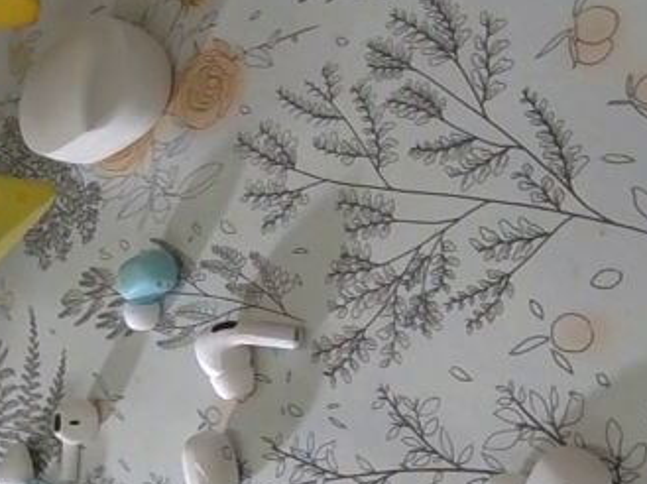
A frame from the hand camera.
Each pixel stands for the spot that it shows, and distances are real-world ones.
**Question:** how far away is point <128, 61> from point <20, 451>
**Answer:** About 14.8 centimeters

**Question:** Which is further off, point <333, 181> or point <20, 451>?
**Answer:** Point <20, 451>

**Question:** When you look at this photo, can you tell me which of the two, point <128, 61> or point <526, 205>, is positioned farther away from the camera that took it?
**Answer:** Point <128, 61>

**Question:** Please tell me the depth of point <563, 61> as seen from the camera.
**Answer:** About 18.5 centimeters

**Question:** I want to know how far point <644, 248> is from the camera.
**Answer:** About 17.0 centimeters

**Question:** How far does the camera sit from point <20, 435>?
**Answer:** About 28.4 centimeters

